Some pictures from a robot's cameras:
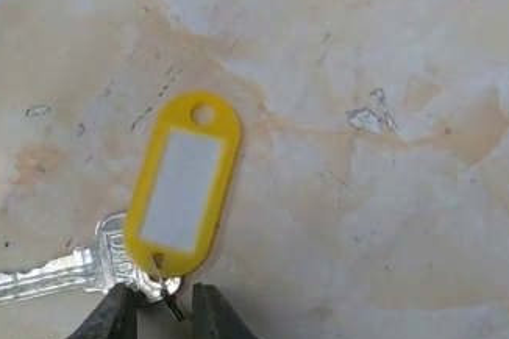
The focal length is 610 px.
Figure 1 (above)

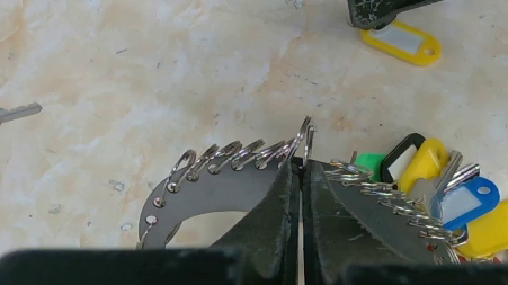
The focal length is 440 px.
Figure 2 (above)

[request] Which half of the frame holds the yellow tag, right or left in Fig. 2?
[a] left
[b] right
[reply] b
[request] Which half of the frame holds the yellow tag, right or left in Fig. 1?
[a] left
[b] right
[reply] a
